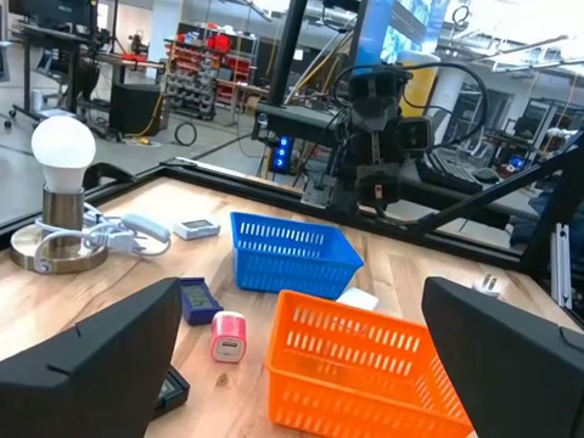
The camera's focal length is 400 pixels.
Check whether pixel (393,389) lies at a greater depth than pixel (538,113). Answer yes or no. No
Which is further into the scene, pixel (489,247) or pixel (387,341)? Pixel (489,247)
Is pixel (495,212) nearer to the point the photo was taken from than pixel (39,82)? Answer yes or no. Yes
How far into the scene is pixel (41,349), counting from the camera? 0.063 m
If you stretched a string from pixel (387,341) straight to pixel (39,82), how long would it be? 5.220 m
